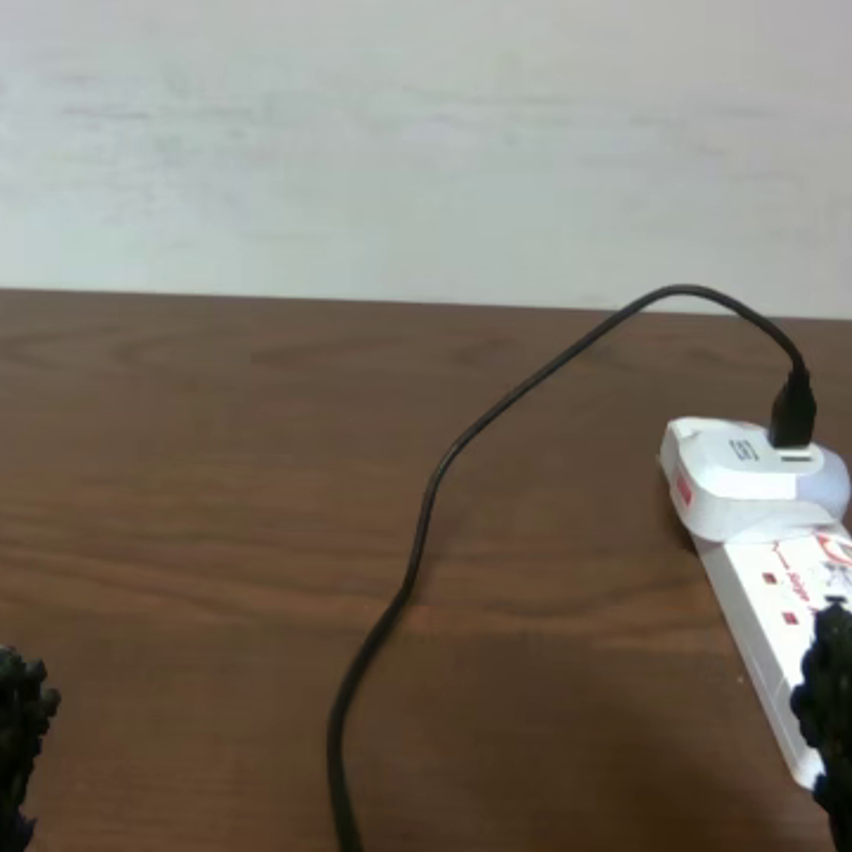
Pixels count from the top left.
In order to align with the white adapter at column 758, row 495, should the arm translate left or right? Right.
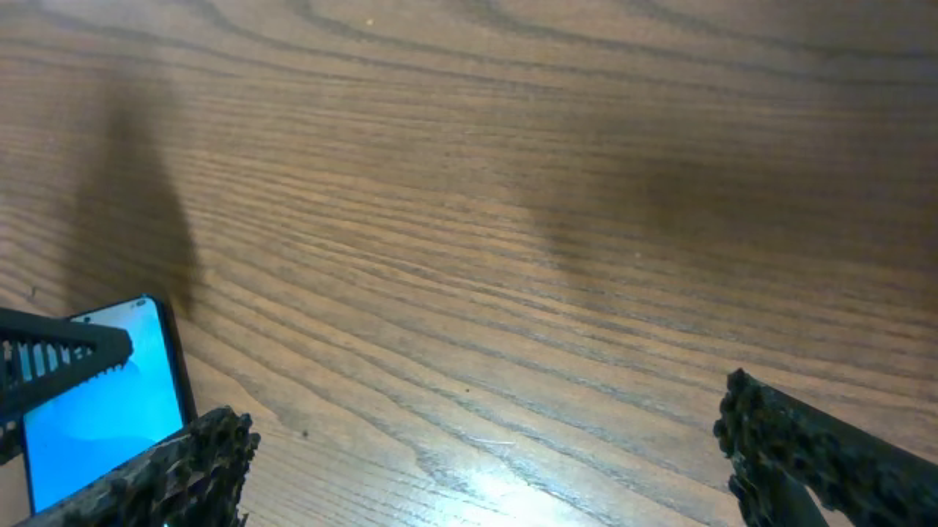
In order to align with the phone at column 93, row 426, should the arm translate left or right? Left.
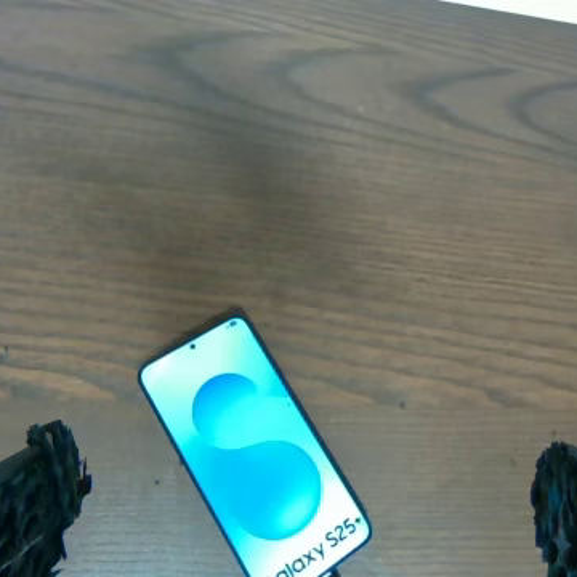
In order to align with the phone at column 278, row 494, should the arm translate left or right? Left.
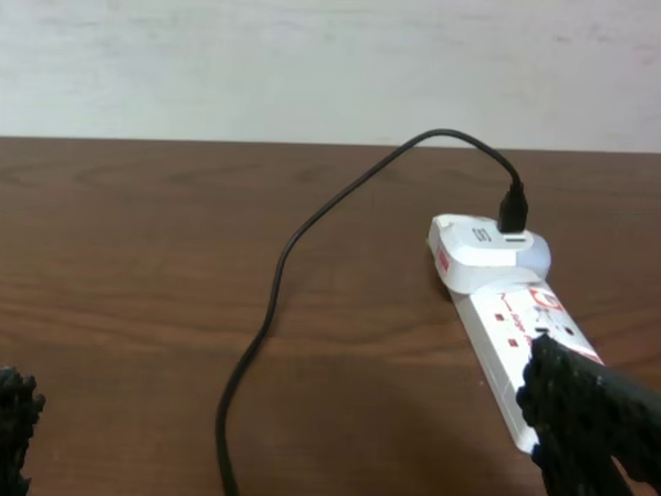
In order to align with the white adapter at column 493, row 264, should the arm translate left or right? Right.
